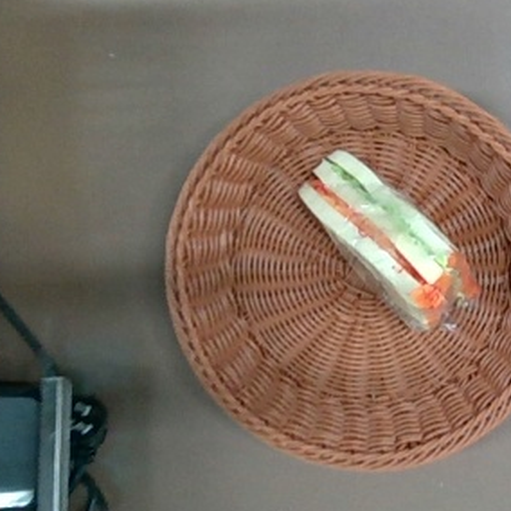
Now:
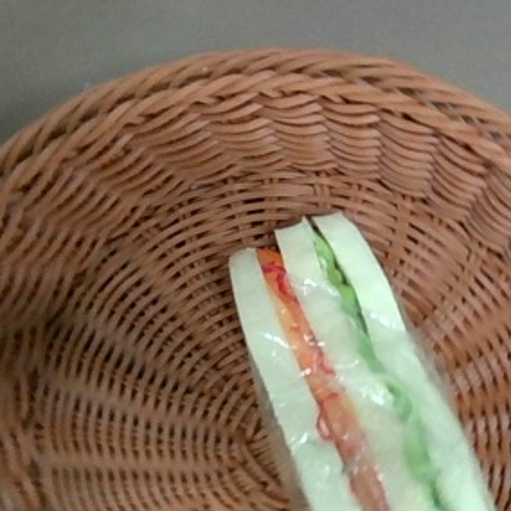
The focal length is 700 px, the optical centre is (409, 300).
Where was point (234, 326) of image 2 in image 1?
[313, 223]
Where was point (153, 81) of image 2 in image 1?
[236, 126]
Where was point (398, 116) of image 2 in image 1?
[343, 94]
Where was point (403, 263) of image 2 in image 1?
[379, 161]
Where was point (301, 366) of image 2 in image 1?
[345, 216]
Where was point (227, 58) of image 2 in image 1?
[262, 102]
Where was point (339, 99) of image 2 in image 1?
[315, 98]
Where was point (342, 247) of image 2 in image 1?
[344, 163]
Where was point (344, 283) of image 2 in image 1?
[350, 177]
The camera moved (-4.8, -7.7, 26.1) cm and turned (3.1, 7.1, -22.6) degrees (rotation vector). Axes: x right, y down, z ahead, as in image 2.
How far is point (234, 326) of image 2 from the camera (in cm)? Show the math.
Same point in image 1: (313, 223)
Lens distortion: small
Without the rotation = (313, 223) rotated by (-3.1, -7.1, 22.6) degrees = (256, 210)
Disparity in y = 210 - 326 = -116 px
Pixels from centre = 210 - 300 = -90 px
Depth = (focal length × move down - pixels from centre × move ahead) / disparity = (700 × (-7.7) - (-90) × 26.1) / (-116) = (-5390 - (-2349)) / (-116) = -3041 / (-116) = 26.2 cm
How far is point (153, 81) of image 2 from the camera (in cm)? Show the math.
Same point in image 1: (236, 126)
Lens distortion: small
Without the rotation = (236, 126) rotated by (-3.1, -7.1, 22.6) degrees = (222, 89)
Disparity in x = 222 - 153 = 69 px
Pixels from centre = 222 - 409 = -187 px
Depth = (focal length × move right - pixels from centre × move ahead) / disparity = (700 × (-4.8) - (-187) × 26.1) / 69 = (-3360 - (-4880.7)) / 69 = 1520.7 / 69 = 22.0 cm
